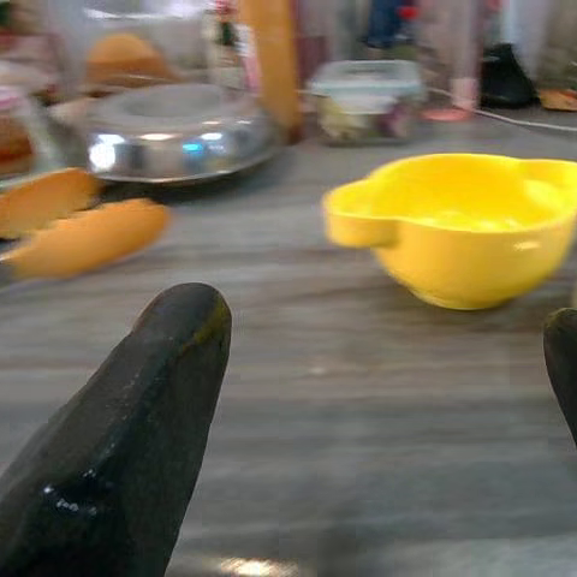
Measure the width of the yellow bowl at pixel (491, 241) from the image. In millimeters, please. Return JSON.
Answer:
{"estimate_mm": 117}
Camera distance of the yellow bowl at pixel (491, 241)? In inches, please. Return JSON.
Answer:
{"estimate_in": 8}
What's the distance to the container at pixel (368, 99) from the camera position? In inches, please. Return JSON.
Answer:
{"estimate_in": 19}
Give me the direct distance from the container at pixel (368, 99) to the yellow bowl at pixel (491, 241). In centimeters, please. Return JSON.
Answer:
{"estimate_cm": 31}
